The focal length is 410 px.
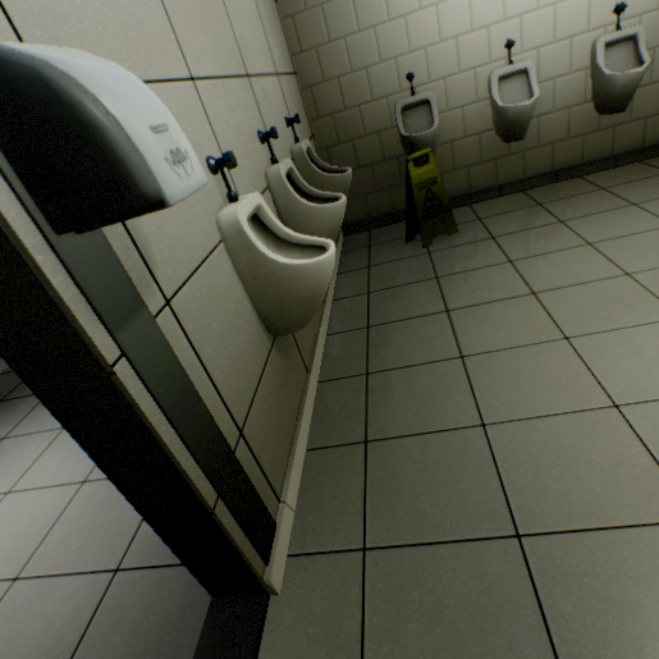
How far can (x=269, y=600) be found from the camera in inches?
50.7

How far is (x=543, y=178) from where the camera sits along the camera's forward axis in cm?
394

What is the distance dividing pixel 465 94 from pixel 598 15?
1065mm

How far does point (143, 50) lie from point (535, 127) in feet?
11.7

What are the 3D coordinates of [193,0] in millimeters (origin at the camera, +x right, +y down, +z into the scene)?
(-535, -1295, 1736)

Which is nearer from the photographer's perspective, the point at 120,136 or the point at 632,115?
the point at 120,136

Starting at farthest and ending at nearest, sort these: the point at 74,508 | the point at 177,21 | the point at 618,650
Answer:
1. the point at 74,508
2. the point at 177,21
3. the point at 618,650

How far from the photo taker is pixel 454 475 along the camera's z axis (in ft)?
4.92

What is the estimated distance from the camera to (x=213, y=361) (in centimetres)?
125

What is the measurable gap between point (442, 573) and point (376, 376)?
1.08 m

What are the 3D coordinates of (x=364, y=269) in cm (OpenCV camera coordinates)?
(29, -49, 348)

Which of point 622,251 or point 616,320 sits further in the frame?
point 622,251

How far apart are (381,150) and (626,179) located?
2.11m

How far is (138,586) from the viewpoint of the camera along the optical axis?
147cm

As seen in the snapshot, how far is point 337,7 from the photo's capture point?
3.48 meters

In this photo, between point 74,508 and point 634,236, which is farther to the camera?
point 634,236

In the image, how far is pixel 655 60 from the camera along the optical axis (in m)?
3.45

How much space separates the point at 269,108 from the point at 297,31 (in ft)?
5.05

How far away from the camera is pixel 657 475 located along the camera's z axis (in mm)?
1284

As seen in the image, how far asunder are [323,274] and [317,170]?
1542 mm

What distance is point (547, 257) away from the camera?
2747 millimetres

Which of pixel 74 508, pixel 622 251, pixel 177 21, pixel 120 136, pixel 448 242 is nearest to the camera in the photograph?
pixel 120 136

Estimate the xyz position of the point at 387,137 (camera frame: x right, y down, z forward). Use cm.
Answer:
(54, -175, 391)
